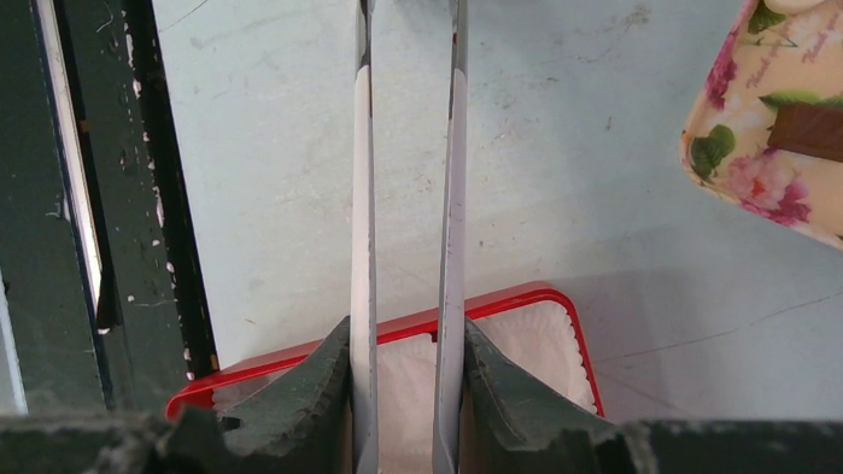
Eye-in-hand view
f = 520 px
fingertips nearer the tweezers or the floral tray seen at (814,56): tweezers
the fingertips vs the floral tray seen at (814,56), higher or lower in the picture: lower
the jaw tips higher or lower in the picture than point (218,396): higher
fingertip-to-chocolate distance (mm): 222
